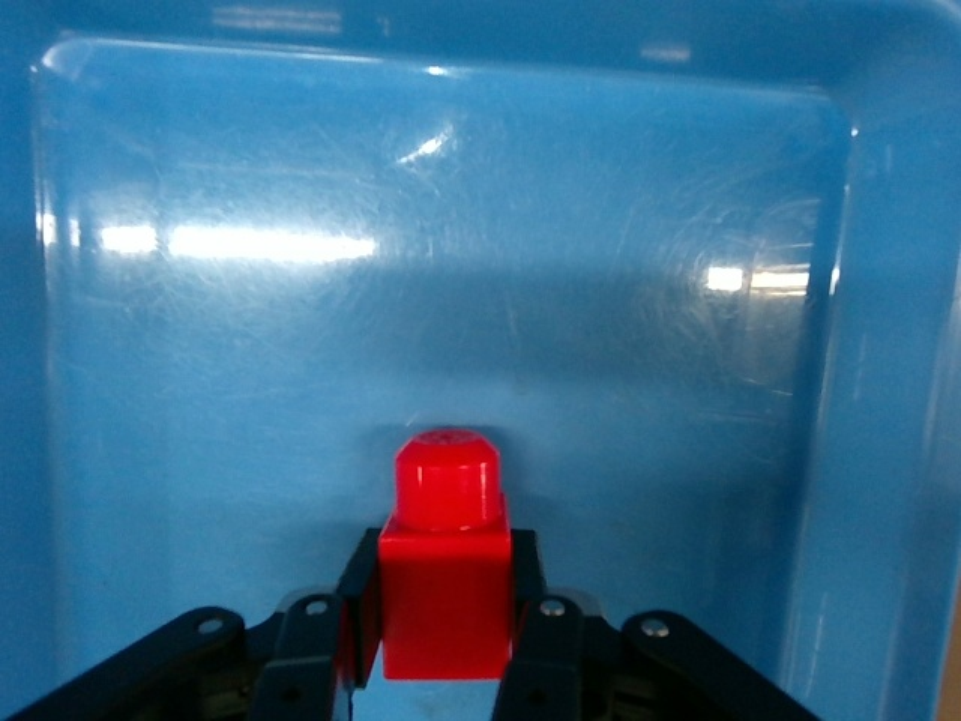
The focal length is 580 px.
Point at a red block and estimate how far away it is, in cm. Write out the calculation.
Location: (446, 564)
Edges: (379, 555), (511, 555)
Size in the image = 511 - 379 = 132 px
True size ≈ 3.1 cm
Depth = focal length * true size / size in the image = 580 * 3.1 / 132 = 13.6 cm
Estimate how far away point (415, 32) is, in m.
0.14
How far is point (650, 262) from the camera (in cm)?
16.1
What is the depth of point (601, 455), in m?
0.17
